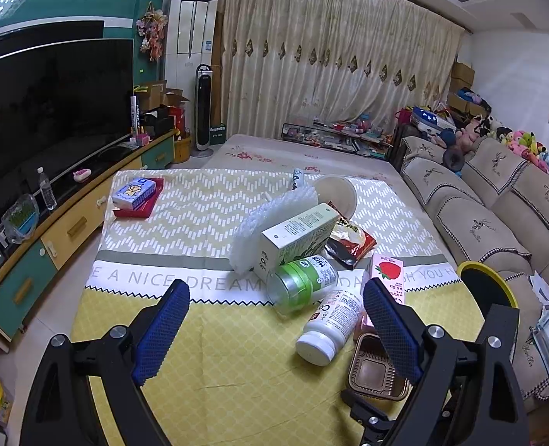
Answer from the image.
Prompt: Determine whether the spot at pixel <403, 97> is located at a distance greater than 90 centimetres from the camera.
Response: yes

Prompt: How far is the spot at pixel <212, 126> from where the picture was taken, in cm? Reply in plain English.
Response: The depth is 252 centimetres.

Prompt: Of the spot at pixel <235, 92> and the spot at pixel <272, 294>, is the latter farther from the camera?
Response: no

Prompt: The spot at pixel <231, 97> is how far from the camera, in cm? Reply in plain English.
Response: I'd say 256 centimetres.

Prompt: Need depth of the spot at pixel <198, 148> from the camera. (in cm) Reply in plain English.
Response: Approximately 232 centimetres.

Prompt: More than 40 centimetres between the camera and the spot at pixel <342, 321>?
Response: no

